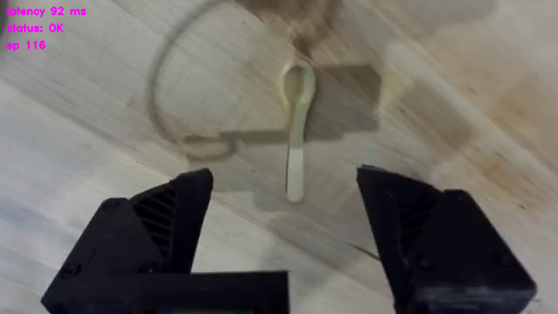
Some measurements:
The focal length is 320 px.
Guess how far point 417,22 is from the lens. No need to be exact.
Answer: roughly 21 cm
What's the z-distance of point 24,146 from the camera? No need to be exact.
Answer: roughly 24 cm
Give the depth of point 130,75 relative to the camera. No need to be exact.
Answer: roughly 22 cm
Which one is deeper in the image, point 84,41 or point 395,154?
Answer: point 395,154
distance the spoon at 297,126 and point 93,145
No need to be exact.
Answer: roughly 15 cm
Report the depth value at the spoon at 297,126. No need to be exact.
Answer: roughly 23 cm
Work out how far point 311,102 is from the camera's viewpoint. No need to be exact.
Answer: roughly 23 cm
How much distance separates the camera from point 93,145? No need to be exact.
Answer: roughly 24 cm
